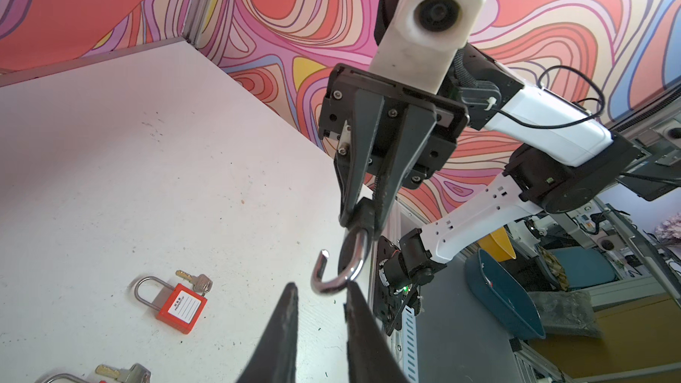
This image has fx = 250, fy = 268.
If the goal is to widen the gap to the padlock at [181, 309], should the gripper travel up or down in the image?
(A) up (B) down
A

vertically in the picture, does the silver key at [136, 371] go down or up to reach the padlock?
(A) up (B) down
A

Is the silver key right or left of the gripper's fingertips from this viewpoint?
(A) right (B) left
B

